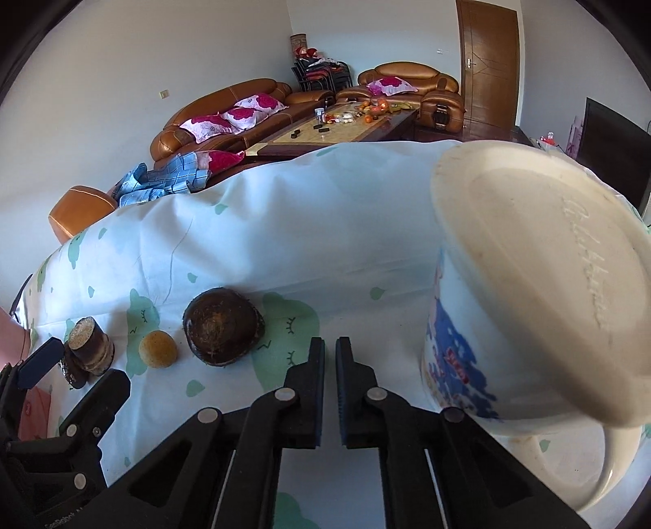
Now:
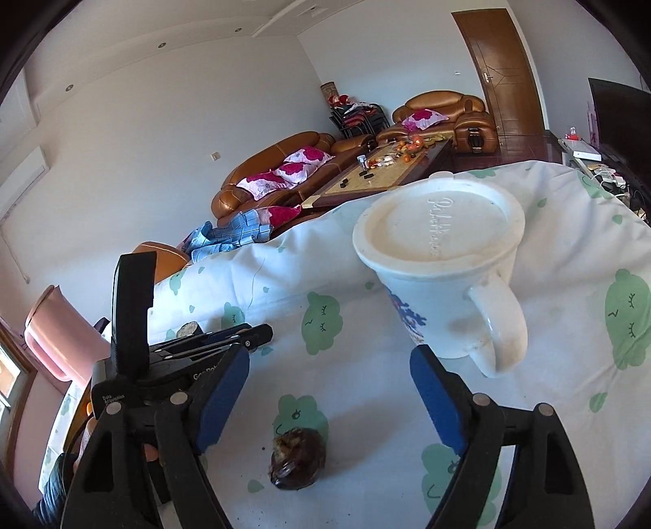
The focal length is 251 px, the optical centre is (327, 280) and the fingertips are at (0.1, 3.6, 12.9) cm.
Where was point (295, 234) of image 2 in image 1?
[247, 185]
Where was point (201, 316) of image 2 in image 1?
[102, 306]
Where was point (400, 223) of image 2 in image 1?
[520, 207]
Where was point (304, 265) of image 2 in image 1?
[259, 240]
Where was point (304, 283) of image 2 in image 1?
[260, 274]
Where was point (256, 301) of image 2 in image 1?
[176, 293]
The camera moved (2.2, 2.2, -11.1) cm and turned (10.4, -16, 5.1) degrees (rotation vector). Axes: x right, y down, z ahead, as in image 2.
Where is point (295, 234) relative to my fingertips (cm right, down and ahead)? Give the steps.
Same point in image 1: (247, 185)
Lens distortion: too large to triangulate
Estimated depth ≈ 27.9 cm
Right of the camera = (x - centre x) * depth / focal length = (295 - 327) * 27.9 / 251 = -3.6 cm
Down from the camera = (y - centre y) * depth / focal length = (234 - 280) * 27.9 / 251 = -5.1 cm
From the fingertips = (right, down, depth) - fingertips = (-3.6, -5.1, 27.9) - (0.1, 3.6, 12.9) = (-3.7, -8.7, 15.0) cm
If I closed now, would that point be between the fingertips? no
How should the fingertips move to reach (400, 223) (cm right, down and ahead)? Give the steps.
Same point in image 1: (520, 207)
Lens distortion: too large to triangulate
Estimated depth ≈ 13.8 cm
Right of the camera ≈ 4.2 cm
Down from the camera ≈ -3.3 cm
From the fingertips = (right, down, depth) - fingertips = (4.2, -3.3, 13.8) - (0.1, 3.6, 12.9) = (4.1, -6.9, 0.9) cm
If I closed now, would that point be between the fingertips? no
